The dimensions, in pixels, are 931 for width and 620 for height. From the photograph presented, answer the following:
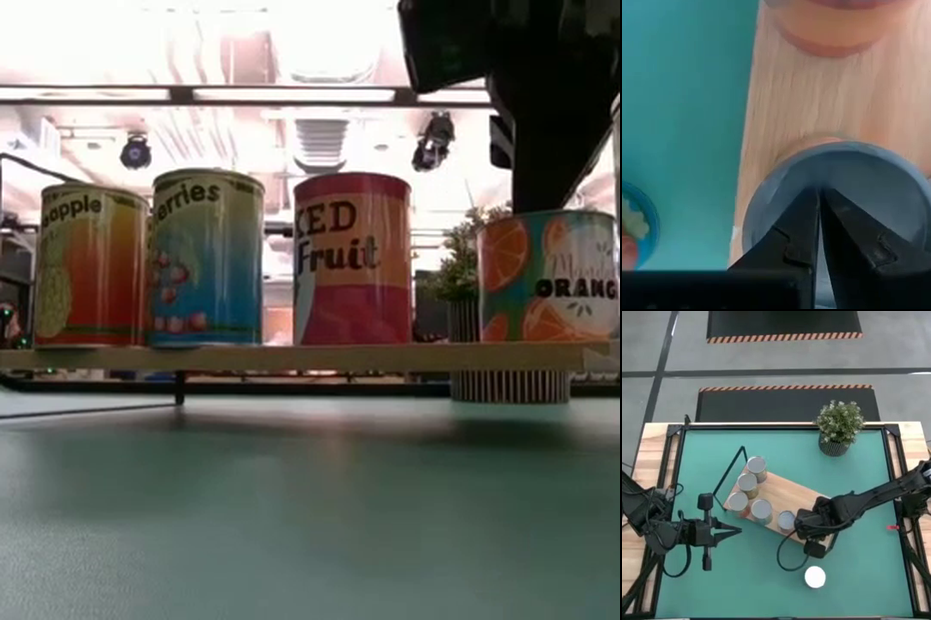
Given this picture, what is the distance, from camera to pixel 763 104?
14.8 cm

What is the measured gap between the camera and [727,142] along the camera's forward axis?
0.653 feet

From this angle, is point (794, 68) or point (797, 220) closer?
point (797, 220)

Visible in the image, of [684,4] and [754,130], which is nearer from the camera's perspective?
[754,130]

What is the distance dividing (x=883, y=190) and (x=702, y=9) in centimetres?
15.0

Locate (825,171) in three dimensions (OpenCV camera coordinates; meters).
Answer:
(0.018, 0.006, 0.114)

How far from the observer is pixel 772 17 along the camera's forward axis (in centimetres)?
14.1

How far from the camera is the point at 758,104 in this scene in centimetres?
14.8

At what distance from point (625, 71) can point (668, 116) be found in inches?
1.47

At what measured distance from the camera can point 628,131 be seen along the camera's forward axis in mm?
204

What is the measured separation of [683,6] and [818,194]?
15.1 centimetres

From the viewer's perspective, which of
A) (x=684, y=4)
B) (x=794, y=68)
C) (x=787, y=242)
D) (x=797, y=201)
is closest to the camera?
(x=787, y=242)

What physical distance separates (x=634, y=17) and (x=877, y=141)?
0.160 m

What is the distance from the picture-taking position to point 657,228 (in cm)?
21.0

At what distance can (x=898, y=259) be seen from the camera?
5.9 centimetres

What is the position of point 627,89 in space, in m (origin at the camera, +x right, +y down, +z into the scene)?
(-0.092, -0.040, 0.200)

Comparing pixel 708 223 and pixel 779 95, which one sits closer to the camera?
pixel 779 95

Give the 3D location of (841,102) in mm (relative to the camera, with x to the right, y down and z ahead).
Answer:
(30, -24, 144)

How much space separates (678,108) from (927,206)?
0.152 metres

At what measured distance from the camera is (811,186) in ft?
0.377

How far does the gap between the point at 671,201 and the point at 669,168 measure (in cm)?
2.2

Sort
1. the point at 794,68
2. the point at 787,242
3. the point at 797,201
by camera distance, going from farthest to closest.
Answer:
1. the point at 794,68
2. the point at 797,201
3. the point at 787,242

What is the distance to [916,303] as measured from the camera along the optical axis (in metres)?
0.041
